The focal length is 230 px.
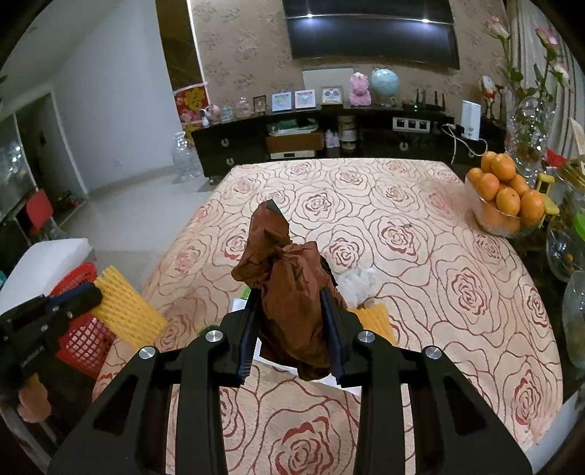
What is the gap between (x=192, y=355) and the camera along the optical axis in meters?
0.062

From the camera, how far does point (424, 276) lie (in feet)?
0.873

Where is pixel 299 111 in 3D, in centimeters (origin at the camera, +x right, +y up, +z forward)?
(5.3, 75.0, 115.9)

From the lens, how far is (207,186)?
1.589 meters

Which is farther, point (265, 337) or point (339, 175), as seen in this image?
point (339, 175)

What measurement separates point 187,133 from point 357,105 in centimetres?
148.1

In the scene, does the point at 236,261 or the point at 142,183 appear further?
the point at 142,183

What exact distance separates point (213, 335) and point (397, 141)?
1353 millimetres

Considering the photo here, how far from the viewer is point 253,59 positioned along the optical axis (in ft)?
4.222

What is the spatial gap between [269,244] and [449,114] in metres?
1.533

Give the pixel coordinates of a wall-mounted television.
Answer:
[369,33]

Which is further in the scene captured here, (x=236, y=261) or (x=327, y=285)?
(x=236, y=261)

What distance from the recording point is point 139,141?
186.3cm

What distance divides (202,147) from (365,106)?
1089 mm

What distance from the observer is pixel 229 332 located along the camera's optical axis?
7.9 centimetres

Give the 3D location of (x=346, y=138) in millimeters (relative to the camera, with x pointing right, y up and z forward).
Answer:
(375, 686, 1375)

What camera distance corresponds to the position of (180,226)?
1.232m

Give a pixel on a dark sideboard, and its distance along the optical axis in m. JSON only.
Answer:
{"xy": [374, 144], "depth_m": 1.152}

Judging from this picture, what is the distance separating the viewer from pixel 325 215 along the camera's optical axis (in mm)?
400
